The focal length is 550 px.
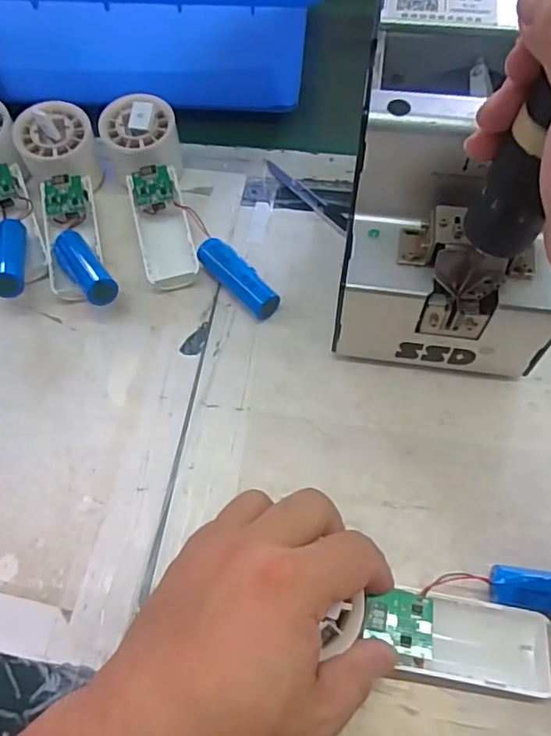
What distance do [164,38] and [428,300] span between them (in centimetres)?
31.1

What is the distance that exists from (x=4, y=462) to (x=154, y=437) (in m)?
0.10

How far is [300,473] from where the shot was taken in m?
0.34

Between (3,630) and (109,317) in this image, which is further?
(109,317)

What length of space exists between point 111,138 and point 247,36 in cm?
13.6

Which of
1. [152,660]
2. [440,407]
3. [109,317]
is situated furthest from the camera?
[109,317]

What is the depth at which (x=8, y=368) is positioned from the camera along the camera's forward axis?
378 mm

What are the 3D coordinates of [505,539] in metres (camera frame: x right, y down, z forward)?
(0.132, 0.098, 0.316)

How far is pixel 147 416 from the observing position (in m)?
0.36

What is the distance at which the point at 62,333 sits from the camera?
39.2 cm

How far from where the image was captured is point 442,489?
12.99 inches

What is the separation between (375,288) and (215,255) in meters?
0.14

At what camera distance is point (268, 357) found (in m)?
0.38

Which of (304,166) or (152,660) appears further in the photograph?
(304,166)

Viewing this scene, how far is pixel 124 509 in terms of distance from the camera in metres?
0.33

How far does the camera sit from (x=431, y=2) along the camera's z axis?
31.7cm

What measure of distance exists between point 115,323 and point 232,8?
0.840 feet

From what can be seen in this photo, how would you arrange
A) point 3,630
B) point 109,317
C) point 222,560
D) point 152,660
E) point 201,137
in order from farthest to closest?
point 201,137
point 109,317
point 3,630
point 222,560
point 152,660

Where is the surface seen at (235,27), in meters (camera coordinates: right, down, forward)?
(-0.031, -0.265, 0.429)

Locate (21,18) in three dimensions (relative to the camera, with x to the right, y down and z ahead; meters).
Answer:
(-0.199, -0.274, 0.432)

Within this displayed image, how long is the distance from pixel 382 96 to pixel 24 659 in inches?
13.66

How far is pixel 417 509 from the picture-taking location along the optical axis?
1.062 ft

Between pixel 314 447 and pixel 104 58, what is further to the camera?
pixel 104 58
